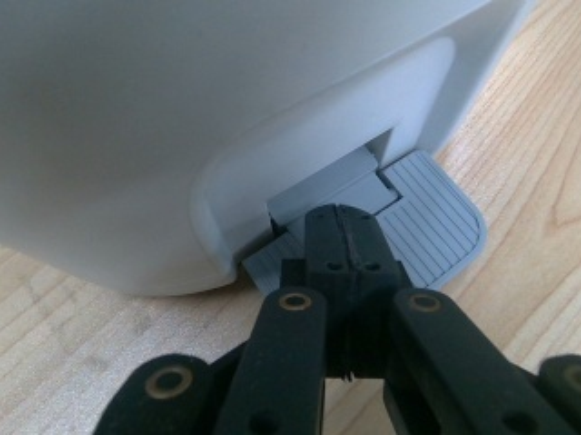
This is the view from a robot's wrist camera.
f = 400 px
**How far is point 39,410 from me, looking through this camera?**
111 mm

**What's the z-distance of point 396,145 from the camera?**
100 mm

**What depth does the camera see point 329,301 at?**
78 mm

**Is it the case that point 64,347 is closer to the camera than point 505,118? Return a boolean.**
true

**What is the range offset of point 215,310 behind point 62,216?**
57 mm

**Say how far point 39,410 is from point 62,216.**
80 mm

